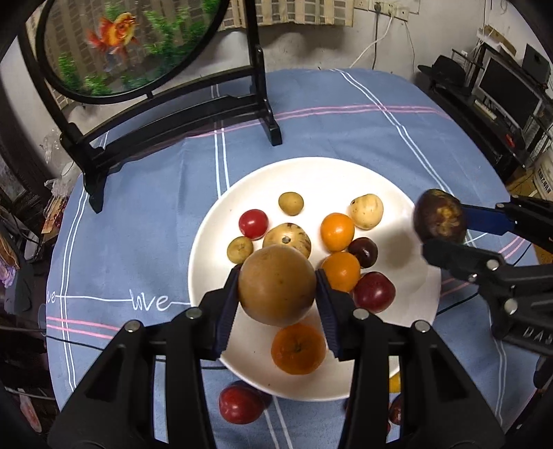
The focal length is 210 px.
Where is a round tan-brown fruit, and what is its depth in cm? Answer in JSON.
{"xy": [277, 285], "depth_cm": 9.7}
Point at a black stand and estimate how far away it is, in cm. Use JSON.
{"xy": [173, 117], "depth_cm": 29.0}
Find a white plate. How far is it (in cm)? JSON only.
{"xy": [311, 176], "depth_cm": 24.6}
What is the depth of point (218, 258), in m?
0.210
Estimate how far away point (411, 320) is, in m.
0.160
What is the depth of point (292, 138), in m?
0.317
